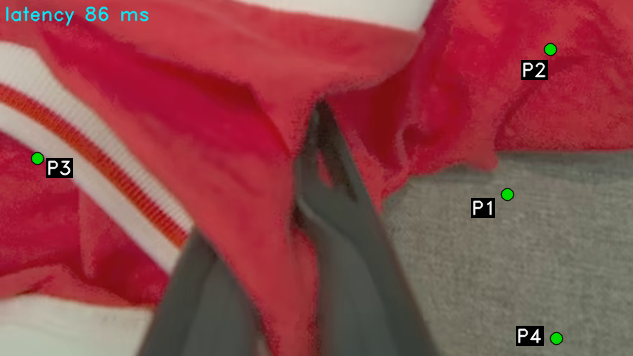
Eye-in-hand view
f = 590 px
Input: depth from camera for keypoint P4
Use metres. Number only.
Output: 0.136
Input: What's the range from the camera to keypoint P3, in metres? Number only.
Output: 0.112
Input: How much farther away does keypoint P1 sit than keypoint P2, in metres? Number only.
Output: 0.026
